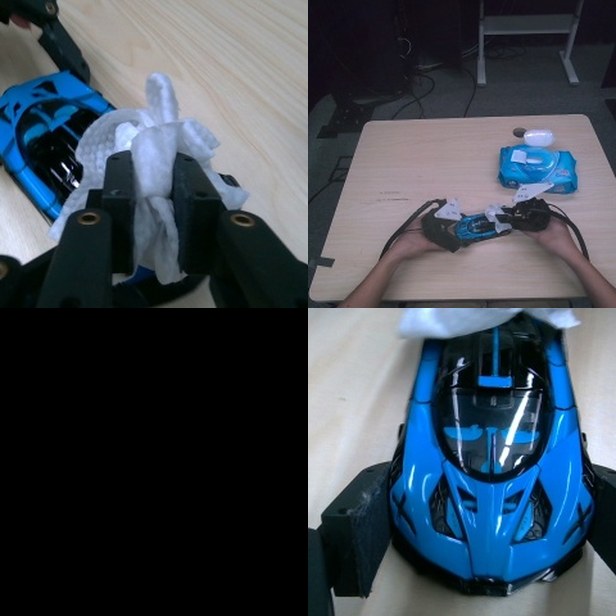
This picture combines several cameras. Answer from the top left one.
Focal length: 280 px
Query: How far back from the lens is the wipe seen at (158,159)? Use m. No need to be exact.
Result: approximately 0.10 m
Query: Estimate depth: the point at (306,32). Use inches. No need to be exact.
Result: approximately 9 in
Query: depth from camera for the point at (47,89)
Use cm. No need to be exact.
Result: approximately 15 cm
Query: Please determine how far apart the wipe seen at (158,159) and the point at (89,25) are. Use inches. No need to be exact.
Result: approximately 7 in
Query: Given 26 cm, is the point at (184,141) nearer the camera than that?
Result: yes
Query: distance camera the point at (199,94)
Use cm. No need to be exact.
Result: approximately 19 cm
